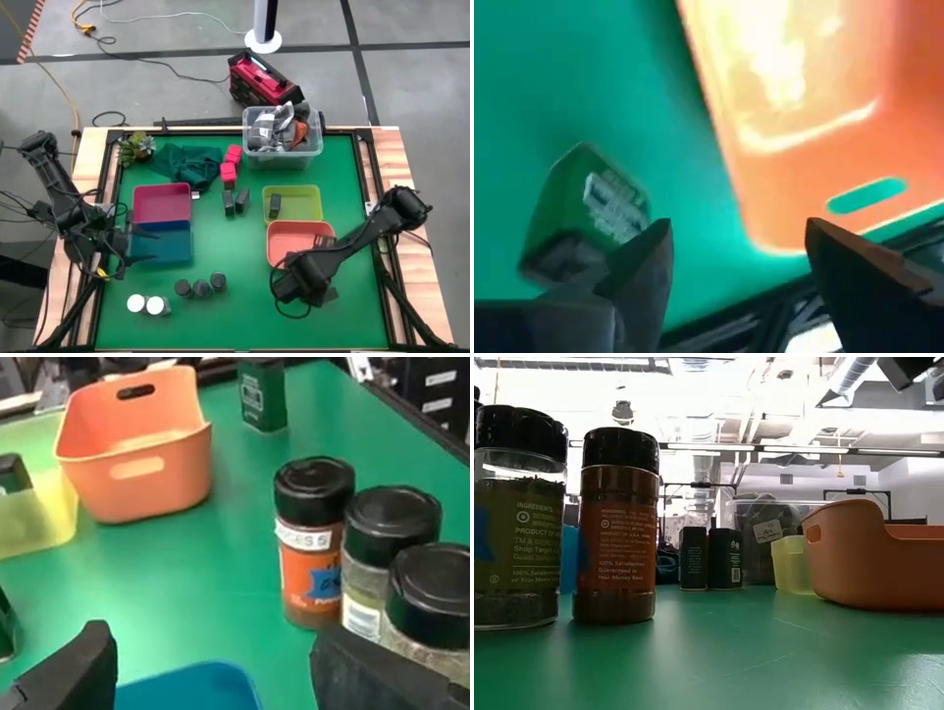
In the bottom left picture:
<question>Tell me the distance from the viewpoint to pixel (198, 644).
[A] 33.2 cm
[B] 72.5 cm
[C] 15.2 cm</question>
<answer>A</answer>
<question>Tell me the distance from the viewpoint to pixel (449, 630).
[A] 156.8 cm
[B] 19.4 cm
[C] 78.2 cm
[D] 39.0 cm</question>
<answer>B</answer>
<question>Tell me the distance from the viewpoint to pixel (130, 408).
[A] 92.3 cm
[B] 59.5 cm</question>
<answer>B</answer>
